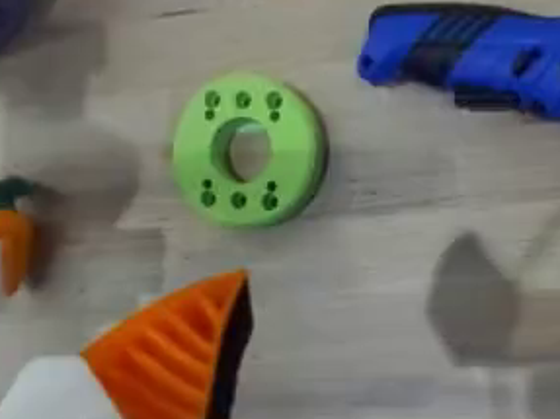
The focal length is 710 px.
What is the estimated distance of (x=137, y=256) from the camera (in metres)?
0.466

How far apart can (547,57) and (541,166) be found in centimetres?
6.3

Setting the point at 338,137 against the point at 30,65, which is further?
the point at 30,65

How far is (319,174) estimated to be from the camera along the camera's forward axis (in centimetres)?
41.2

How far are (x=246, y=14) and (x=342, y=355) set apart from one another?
21.1 centimetres

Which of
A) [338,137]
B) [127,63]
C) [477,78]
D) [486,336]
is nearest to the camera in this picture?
[477,78]

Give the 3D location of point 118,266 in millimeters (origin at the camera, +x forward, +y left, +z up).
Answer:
(471, 98, -36)

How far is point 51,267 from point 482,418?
288 millimetres

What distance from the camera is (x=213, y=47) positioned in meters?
0.453

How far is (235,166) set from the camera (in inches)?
17.35

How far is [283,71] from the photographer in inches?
17.07

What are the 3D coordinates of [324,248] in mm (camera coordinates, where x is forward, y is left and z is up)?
(418, -26, -23)

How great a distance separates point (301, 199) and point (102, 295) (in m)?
0.150

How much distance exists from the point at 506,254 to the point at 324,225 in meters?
0.107

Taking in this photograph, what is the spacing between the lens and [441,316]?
0.389 meters

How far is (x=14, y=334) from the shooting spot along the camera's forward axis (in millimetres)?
499

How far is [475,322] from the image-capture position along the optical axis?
38.1 centimetres

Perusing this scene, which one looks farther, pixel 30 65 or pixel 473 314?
pixel 30 65

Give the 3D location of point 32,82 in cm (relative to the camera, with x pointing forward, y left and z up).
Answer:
(50.3, 15.5, 8.0)

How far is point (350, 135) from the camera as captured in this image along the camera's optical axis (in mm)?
415

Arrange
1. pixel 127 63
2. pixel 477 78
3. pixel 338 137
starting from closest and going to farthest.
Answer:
pixel 477 78 → pixel 338 137 → pixel 127 63

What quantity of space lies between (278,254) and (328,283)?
3.6 centimetres
